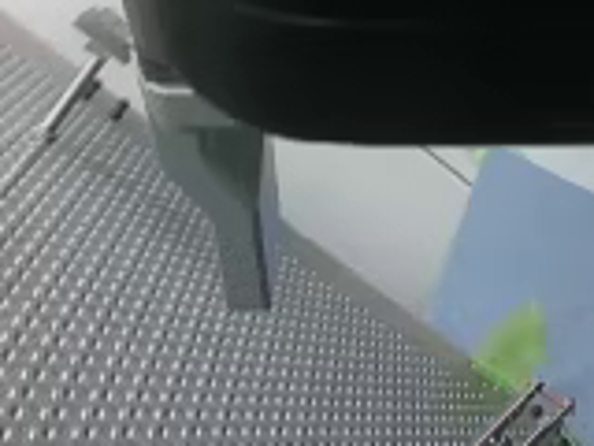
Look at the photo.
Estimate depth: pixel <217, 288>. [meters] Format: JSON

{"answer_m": 0.872}

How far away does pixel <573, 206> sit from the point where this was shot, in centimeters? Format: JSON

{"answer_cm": 150.9}

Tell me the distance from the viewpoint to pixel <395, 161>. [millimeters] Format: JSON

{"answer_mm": 1498}

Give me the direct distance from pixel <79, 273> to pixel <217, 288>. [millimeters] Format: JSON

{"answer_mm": 138}

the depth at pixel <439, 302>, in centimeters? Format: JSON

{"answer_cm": 132.0}

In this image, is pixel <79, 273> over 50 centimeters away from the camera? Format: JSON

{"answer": true}

